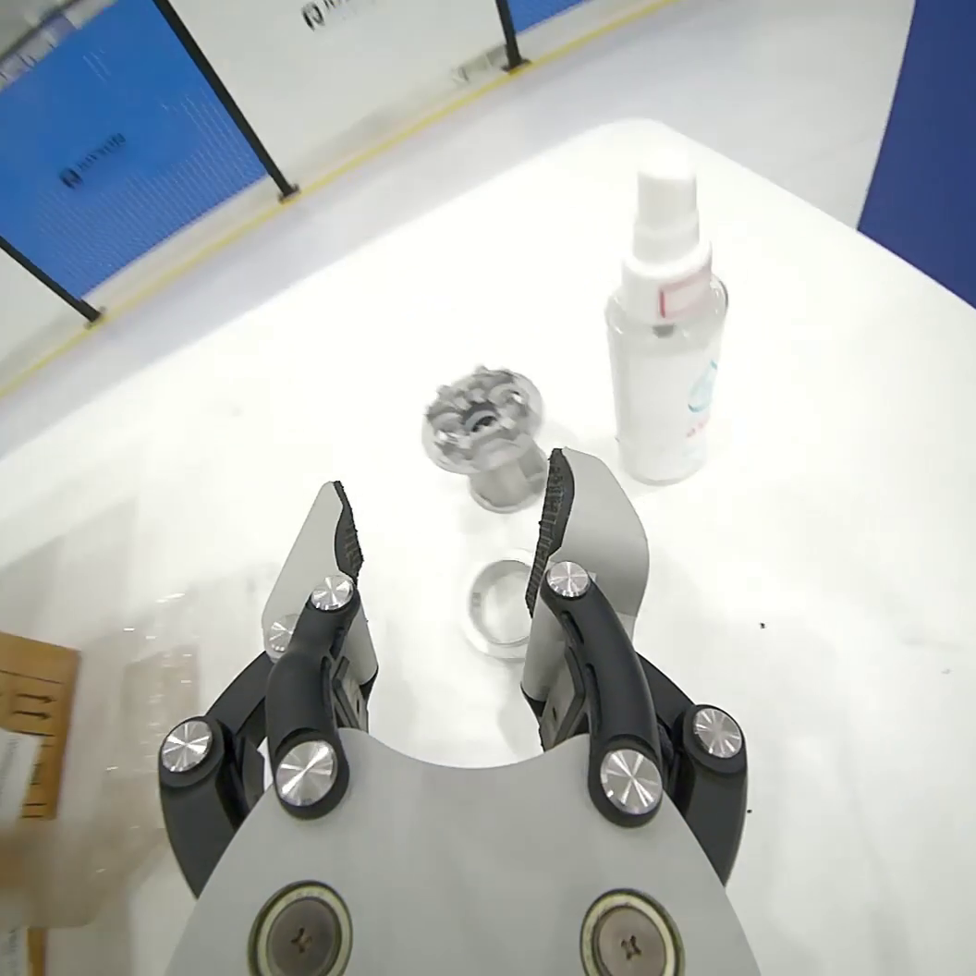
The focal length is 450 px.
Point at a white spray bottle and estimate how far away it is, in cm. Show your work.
Pixel: (668, 310)
Endpoints: (606, 310), (722, 326)
Size in the image = √((722 - 606)² + (326 - 310)²) = 117 px
Real size ≈ 3.8 cm
Depth = focal length × real size / size in the image = 450 × 3.8 / 117 = 14.6 cm
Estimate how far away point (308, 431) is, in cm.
32.1
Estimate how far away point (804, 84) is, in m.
1.40
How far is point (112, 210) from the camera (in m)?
2.19
